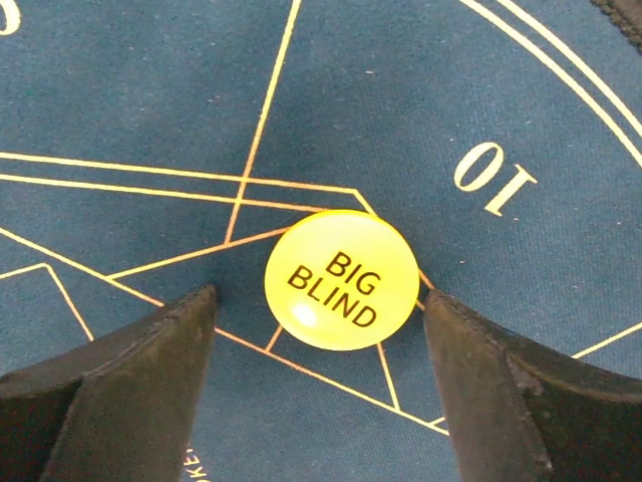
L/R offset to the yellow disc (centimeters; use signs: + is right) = 0.8
